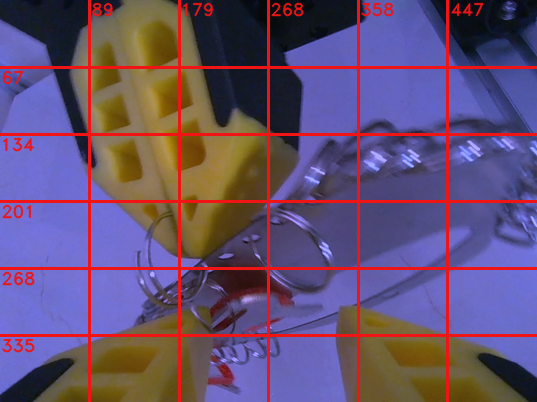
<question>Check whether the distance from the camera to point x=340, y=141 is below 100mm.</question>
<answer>No.</answer>
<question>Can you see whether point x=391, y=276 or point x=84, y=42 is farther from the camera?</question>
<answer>Point x=391, y=276 is more distant.</answer>
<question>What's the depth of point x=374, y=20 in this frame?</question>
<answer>326mm.</answer>
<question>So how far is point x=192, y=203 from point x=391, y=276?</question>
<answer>Roughly 183mm in a straight line.</answer>
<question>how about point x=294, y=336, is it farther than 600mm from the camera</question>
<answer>No.</answer>
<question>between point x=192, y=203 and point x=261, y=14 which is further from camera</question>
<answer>My answer is point x=261, y=14.</answer>
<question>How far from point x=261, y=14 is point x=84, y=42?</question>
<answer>Somewhere around 54mm.</answer>
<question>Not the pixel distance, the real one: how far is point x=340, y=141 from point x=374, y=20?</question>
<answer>Around 144mm.</answer>
